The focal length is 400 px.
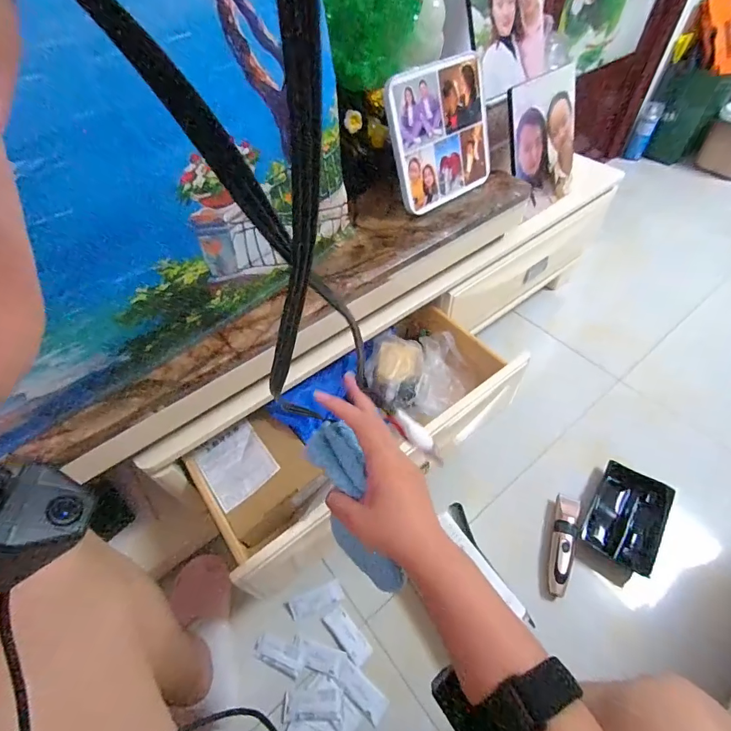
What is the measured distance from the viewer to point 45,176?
1.013 ft

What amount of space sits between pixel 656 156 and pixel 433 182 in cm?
143.4

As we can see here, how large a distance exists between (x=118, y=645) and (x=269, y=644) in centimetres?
35.7

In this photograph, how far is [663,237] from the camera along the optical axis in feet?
4.343

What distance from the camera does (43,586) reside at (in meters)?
0.331

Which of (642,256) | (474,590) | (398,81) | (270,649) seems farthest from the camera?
(642,256)

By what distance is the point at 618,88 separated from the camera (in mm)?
1395

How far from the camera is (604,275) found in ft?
4.236

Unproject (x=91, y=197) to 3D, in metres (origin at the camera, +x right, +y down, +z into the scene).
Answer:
(-0.239, -0.147, 0.347)

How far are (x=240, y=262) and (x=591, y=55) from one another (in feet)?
4.436

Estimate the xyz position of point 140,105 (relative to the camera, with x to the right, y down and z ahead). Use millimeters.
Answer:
(-194, -225, 343)

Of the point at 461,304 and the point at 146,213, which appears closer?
the point at 146,213

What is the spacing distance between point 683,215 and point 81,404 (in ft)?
5.786

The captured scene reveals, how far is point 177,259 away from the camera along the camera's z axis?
44.0cm

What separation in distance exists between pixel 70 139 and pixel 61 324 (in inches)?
6.72

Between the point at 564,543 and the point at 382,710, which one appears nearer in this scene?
the point at 382,710

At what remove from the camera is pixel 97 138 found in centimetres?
33.0

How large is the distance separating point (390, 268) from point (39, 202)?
1.385 feet

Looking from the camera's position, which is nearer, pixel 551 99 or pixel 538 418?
pixel 551 99

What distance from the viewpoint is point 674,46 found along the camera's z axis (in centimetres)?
133.9

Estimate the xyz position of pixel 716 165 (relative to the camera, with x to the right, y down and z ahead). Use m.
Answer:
(1.307, -0.745, 1.478)

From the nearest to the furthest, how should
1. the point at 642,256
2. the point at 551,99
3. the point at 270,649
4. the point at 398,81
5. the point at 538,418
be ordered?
the point at 398,81 < the point at 270,649 < the point at 551,99 < the point at 538,418 < the point at 642,256

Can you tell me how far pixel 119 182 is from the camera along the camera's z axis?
1.186 feet
